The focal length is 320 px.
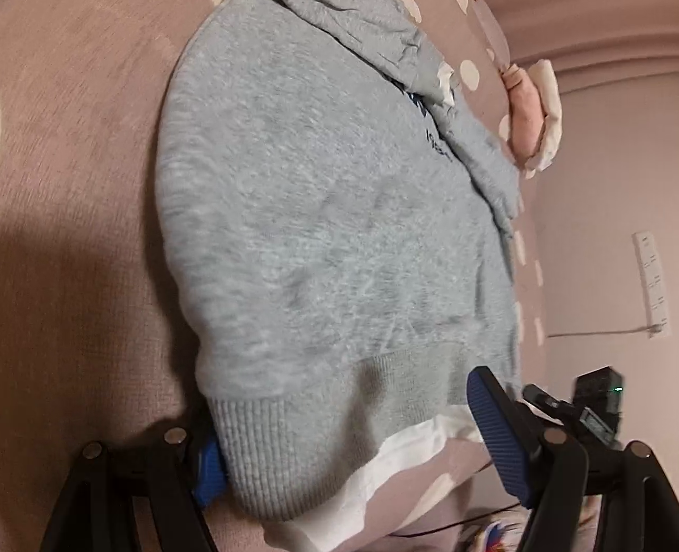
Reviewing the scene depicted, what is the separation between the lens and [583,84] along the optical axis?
106.9 cm

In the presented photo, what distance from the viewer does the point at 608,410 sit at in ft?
0.791

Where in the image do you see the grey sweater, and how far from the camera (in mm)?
[318, 217], 133 mm

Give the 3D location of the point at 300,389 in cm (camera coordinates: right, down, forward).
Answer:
(-1.3, 3.6, 9.7)

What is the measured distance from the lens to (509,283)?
392mm

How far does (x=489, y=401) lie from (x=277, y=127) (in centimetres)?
13.4

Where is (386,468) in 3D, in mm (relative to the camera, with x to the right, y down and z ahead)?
(20, 91, 131)

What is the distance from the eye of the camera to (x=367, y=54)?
0.207m

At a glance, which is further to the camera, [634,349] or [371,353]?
[634,349]

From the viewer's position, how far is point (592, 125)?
1046 mm

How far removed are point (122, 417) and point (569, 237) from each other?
1382 mm

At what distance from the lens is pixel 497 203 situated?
0.358 meters

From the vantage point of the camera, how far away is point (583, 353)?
878 millimetres

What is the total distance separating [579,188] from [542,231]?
0.272 m

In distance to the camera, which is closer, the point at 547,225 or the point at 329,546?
the point at 329,546

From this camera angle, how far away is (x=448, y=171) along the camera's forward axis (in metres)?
0.288

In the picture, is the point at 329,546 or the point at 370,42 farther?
the point at 370,42

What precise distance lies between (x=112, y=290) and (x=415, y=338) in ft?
0.461
